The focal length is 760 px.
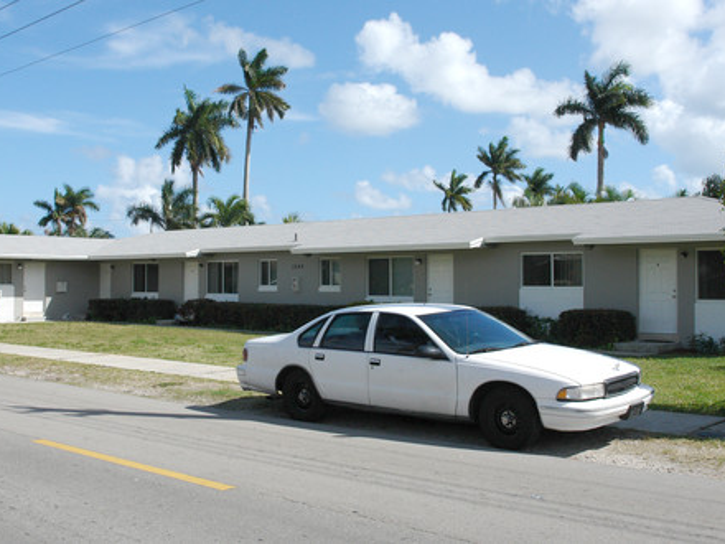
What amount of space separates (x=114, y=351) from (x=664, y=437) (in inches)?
546

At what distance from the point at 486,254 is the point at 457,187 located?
129 feet

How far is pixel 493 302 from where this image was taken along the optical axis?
2090 cm

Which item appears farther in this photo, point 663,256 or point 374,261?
point 374,261

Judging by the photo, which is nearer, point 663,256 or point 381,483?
point 381,483

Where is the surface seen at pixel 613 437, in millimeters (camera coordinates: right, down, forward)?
(2823, 1862, 8626)

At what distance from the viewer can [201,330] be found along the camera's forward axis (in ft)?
83.1

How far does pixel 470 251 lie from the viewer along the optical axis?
21.4 m

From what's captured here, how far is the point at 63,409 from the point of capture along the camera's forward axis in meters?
10.6

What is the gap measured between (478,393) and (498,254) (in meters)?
13.1

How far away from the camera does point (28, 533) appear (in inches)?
203

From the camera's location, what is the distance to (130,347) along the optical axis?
1977 centimetres

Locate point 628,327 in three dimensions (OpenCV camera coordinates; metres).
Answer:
(6.21, 1.29, 17.94)

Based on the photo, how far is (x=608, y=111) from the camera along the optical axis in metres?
42.2

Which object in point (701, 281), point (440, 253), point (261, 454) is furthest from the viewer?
point (440, 253)

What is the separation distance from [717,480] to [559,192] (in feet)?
143

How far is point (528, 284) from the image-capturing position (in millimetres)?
20373

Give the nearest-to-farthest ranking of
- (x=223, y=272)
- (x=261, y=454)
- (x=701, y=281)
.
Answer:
(x=261, y=454), (x=701, y=281), (x=223, y=272)

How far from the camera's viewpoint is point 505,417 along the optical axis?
8.06 metres

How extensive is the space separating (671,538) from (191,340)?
701 inches

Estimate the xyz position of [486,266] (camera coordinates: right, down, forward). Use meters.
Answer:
(3.44, -0.16, 21.11)

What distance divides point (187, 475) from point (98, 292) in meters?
28.6
